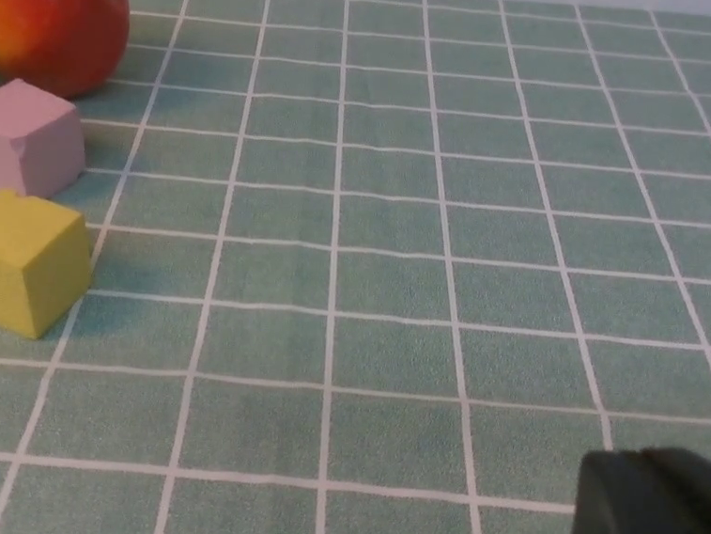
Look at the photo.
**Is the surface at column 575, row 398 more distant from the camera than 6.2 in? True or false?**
true

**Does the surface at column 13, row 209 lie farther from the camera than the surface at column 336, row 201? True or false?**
false

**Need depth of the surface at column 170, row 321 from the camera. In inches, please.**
approximately 12.3 in

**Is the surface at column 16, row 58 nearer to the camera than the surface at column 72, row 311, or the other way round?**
the surface at column 72, row 311

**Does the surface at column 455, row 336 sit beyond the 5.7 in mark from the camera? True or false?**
true

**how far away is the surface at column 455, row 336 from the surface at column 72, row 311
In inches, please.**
approximately 5.7 in

